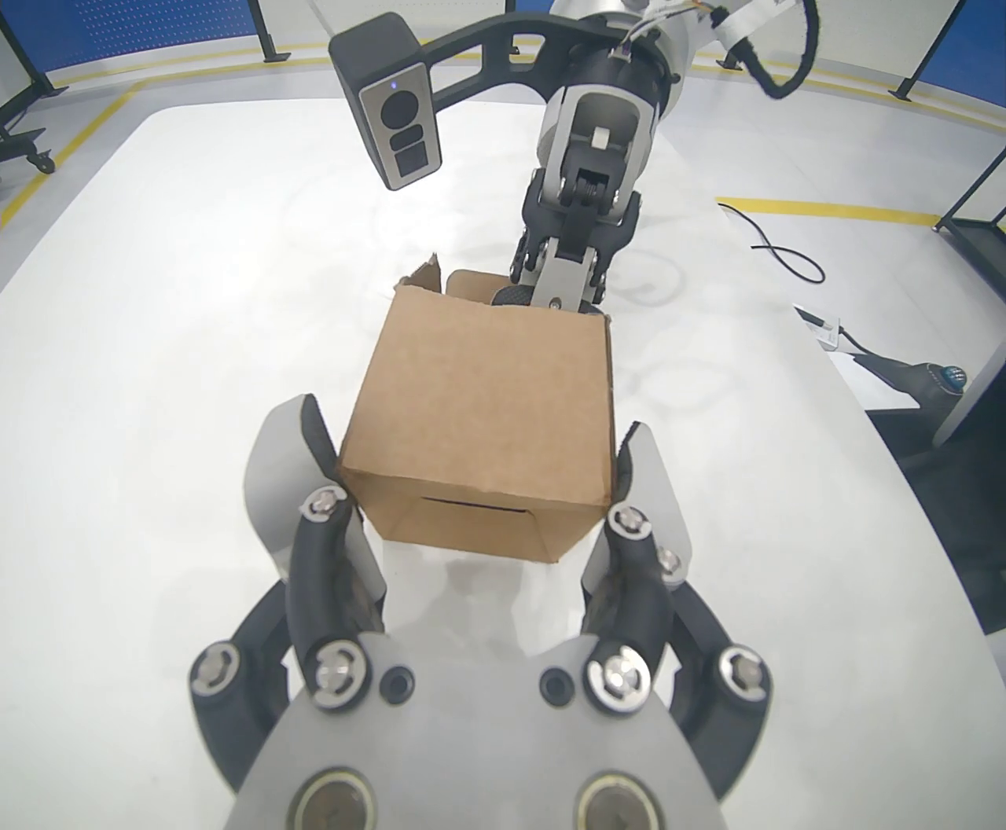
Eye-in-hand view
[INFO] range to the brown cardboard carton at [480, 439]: 0.110 meters.
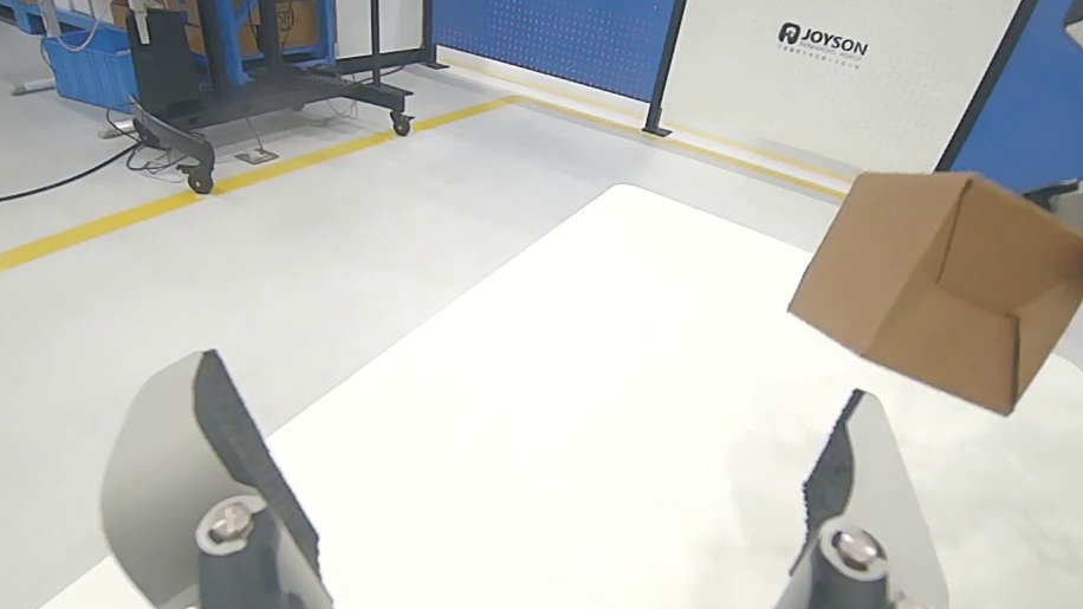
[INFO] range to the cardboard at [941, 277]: 0.227 meters.
